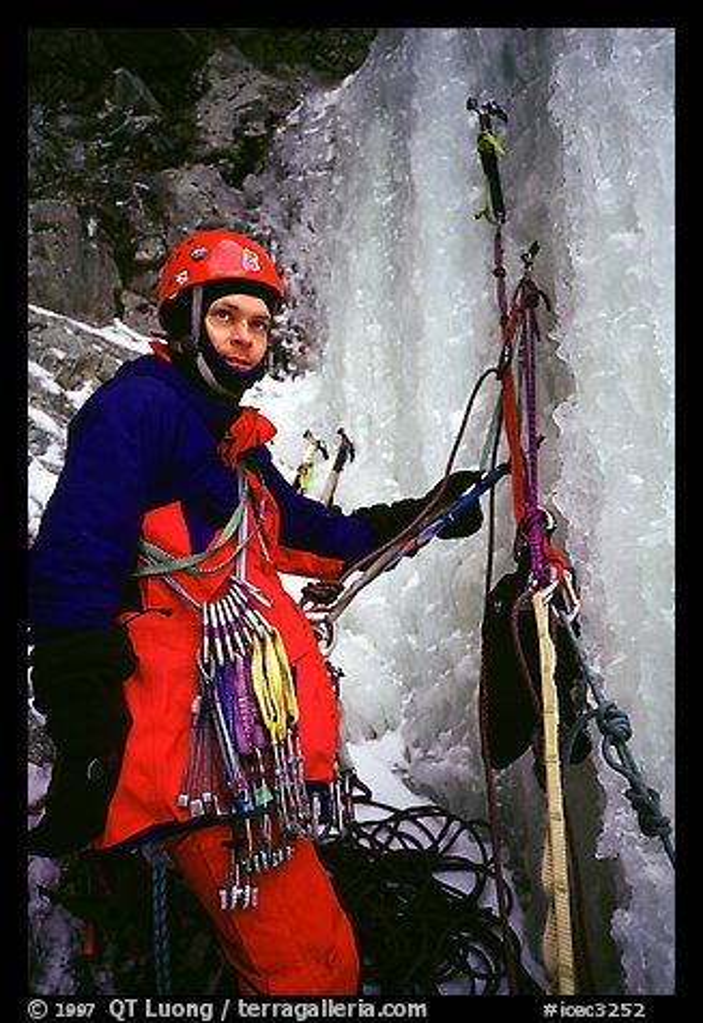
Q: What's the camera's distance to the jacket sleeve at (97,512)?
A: approximately 1.88 meters
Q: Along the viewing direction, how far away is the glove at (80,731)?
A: approximately 1.84 meters
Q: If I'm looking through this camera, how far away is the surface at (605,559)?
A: approximately 2.46 meters
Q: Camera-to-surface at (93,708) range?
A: approximately 1.84 meters
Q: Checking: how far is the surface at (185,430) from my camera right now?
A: approximately 2.03 meters
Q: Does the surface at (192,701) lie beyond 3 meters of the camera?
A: nope
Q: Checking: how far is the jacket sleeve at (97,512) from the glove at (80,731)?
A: approximately 0.38 meters
